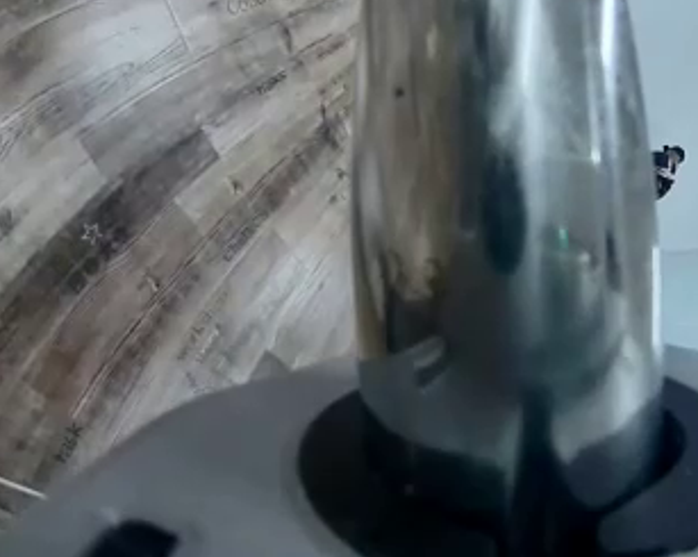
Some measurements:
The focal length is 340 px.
pixel 692,292 distance from viewpoint	270.8 cm.
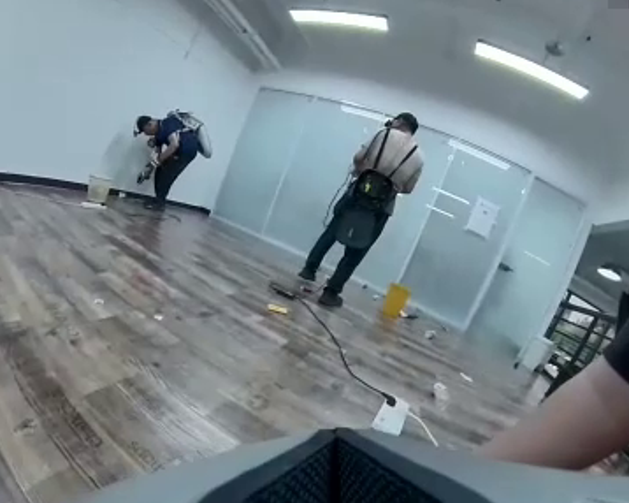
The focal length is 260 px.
pixel 93,185 distance from viewpoint	230.5 cm.
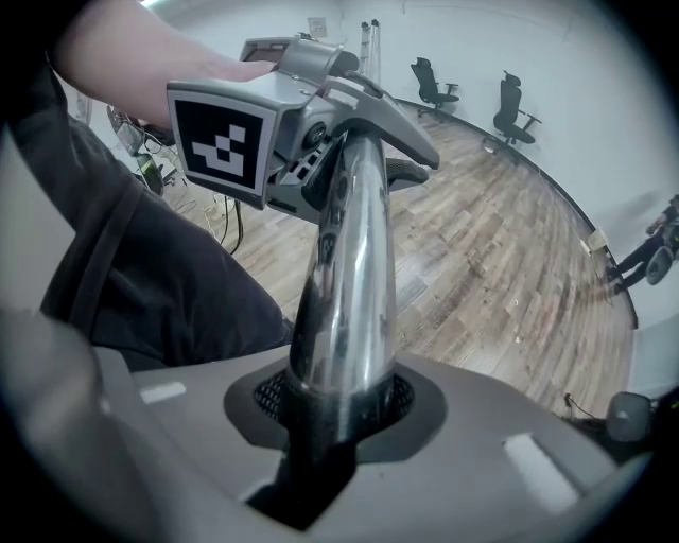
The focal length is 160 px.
pixel 470,204 distance from viewpoint	101.5 cm.
